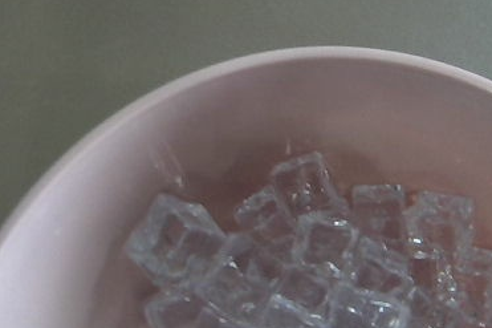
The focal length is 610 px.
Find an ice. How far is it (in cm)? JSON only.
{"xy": [177, 238], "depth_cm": 20.6}
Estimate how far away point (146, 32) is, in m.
0.273
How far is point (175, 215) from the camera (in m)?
0.208
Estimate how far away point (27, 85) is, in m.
0.264
